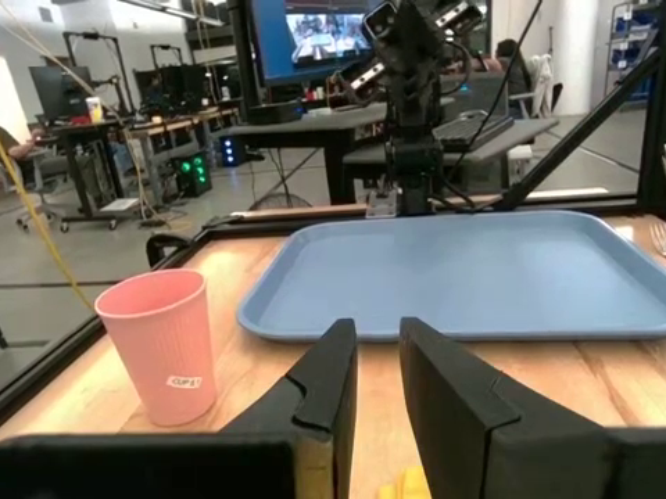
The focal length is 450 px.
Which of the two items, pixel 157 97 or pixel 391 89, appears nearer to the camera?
pixel 391 89

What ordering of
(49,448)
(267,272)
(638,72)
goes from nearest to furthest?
(49,448)
(267,272)
(638,72)

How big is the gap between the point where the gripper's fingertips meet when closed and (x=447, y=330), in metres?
0.328

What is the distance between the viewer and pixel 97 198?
456.0 centimetres

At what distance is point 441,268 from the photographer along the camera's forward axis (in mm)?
584

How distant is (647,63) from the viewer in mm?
636

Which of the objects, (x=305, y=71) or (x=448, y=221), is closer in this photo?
(x=448, y=221)

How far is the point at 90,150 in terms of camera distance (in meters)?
4.435

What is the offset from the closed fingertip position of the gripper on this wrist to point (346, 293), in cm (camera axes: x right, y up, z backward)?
(0.6, -3.3, -43.9)

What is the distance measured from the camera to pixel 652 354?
380mm

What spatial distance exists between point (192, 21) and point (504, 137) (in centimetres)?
509.1

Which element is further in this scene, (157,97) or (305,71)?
(157,97)

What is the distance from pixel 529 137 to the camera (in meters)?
1.189

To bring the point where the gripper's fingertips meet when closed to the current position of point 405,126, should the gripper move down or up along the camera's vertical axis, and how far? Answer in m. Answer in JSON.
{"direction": "up", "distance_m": 0.205}

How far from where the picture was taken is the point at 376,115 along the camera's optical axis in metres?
1.226

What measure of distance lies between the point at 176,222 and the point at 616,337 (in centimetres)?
416.2

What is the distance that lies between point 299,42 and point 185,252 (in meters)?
0.856

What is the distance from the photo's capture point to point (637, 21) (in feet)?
15.406

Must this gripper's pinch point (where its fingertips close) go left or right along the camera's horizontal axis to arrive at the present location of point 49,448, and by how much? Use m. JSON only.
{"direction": "left", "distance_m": 0.032}

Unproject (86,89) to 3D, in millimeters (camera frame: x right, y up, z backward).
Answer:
(-2290, 1490, -4155)

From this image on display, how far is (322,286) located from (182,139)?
4.862 m

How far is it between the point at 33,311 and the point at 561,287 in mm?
3096

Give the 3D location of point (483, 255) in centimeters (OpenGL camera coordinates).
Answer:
(20.1, -0.8, -60.2)

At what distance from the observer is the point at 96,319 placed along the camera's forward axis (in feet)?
1.714

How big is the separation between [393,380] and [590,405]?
15.1cm

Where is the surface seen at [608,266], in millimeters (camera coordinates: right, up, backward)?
(327, -21, -531)

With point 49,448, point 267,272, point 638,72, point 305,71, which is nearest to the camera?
point 49,448
